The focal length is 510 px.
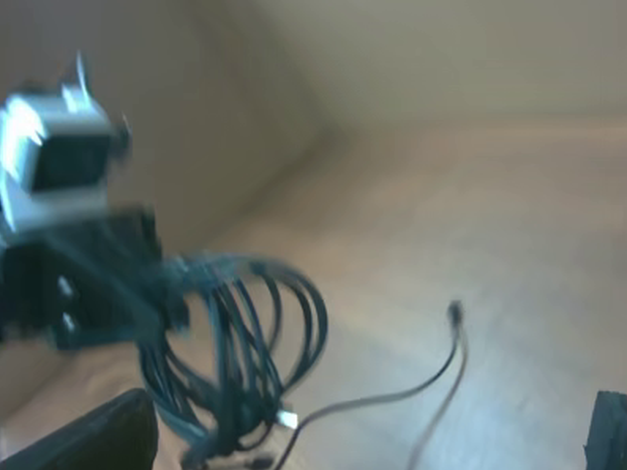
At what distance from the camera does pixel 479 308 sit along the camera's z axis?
0.47 m

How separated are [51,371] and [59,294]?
699 millimetres

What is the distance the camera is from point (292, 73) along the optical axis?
1007 mm

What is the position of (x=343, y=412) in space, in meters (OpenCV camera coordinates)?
(0.029, 0.164, 0.473)

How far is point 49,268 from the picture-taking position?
0.900 feet

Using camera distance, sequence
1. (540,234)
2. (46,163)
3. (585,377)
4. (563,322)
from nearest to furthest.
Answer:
(46,163) < (585,377) < (563,322) < (540,234)

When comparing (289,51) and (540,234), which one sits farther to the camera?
(289,51)

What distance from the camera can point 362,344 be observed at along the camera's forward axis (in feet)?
1.73

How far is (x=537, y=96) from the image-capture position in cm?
63.9

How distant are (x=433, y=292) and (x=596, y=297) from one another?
16.4cm

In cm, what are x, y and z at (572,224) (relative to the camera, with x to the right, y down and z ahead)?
(25.7, -1.0, 47.8)

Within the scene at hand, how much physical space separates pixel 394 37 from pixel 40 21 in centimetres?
53.0

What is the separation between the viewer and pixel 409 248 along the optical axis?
0.60m

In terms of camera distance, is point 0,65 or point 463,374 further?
point 0,65

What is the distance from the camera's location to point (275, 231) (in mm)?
841

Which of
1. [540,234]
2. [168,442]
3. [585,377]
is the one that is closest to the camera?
[585,377]

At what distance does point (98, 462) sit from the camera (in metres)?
0.08

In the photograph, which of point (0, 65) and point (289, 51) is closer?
point (0, 65)

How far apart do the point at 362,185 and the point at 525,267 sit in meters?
0.36

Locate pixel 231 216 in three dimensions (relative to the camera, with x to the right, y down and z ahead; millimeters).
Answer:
(-149, -34, 988)

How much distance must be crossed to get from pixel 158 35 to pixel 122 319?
74.9 centimetres

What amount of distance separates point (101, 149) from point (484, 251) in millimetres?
380

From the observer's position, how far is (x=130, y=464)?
8.9cm
